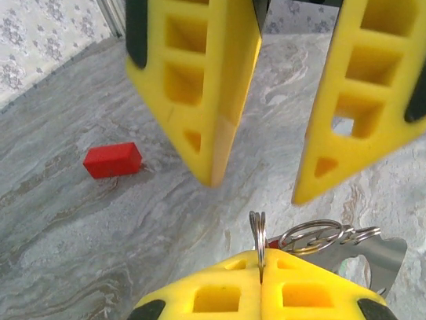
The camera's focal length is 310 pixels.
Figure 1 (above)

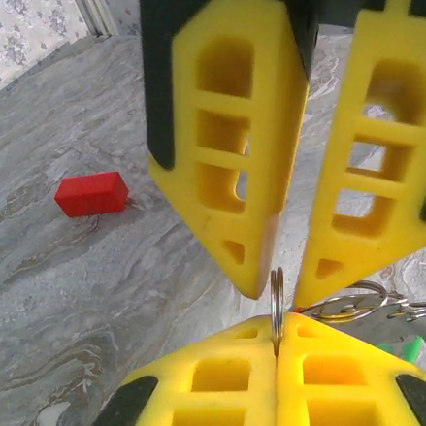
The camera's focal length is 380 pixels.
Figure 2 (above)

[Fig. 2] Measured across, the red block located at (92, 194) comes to 1.6 inches.
